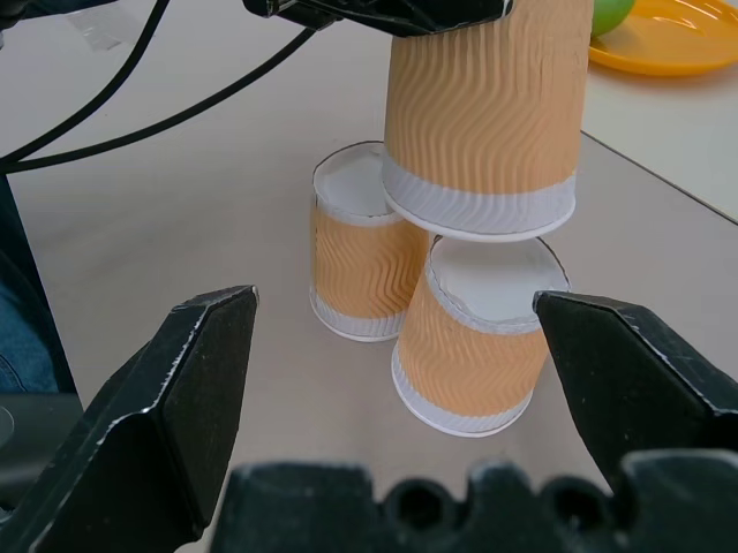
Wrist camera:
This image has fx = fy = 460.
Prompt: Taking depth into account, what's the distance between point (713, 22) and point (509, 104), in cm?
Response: 51.5 cm

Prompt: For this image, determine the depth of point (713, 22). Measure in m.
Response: 0.472 m

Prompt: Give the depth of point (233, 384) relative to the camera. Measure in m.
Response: 0.083 m

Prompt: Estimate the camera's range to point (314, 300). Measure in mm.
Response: 252 mm

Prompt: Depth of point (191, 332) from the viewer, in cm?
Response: 6.9 cm

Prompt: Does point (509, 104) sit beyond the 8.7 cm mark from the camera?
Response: yes

